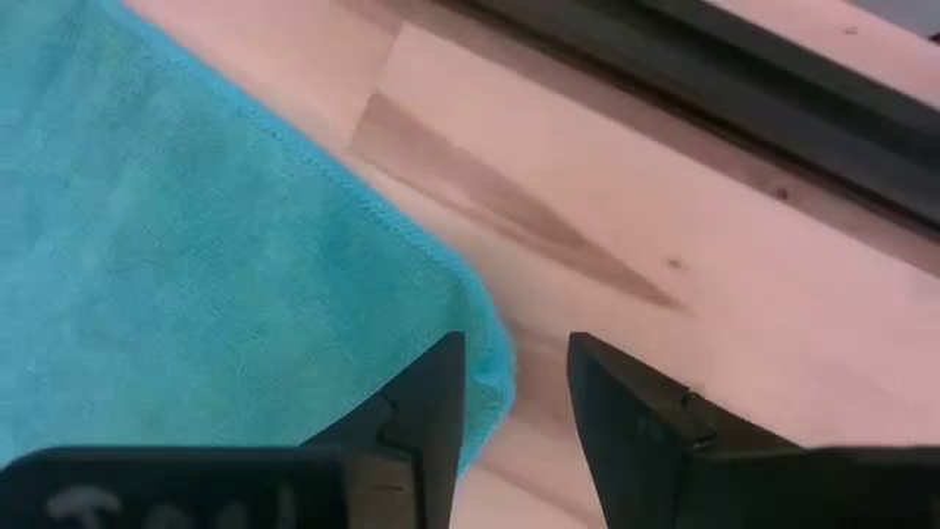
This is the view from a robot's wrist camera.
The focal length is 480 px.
<question>Measure the sideways offset of the teal towel at <226, 291> from the jaws. I need it in mm.</question>
<answer>84 left</answer>
<question>In the direction the gripper is pointing, how far off is the teal towel at <226, 291>? I need it in mm. Digits only.</question>
<answer>33</answer>
